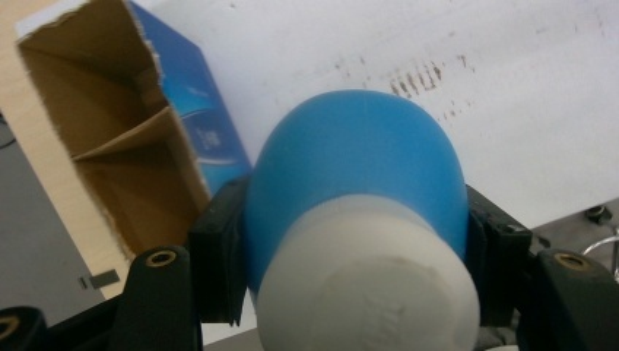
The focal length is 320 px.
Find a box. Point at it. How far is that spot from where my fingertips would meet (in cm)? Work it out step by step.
Where the fingertips would meet: at (338, 193), depth ≈ 11.2 cm
Box: at (123, 82), depth ≈ 37.7 cm
Ahead = object depth - fingertip depth = 37.7 - 11.2 = 26.5 cm
Right of the fingertips ≈ -23.3 cm
Down from the fingertips ≈ -11.8 cm
Total distance = √(ahead² + right² + down²) = √(26.5² + (-23.3)² + (-11.8)²) = 37.2 cm
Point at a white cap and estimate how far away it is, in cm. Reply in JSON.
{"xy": [368, 288], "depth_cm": 5.4}
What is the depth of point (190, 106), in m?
0.29
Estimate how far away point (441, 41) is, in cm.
38.5
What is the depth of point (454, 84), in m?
0.39
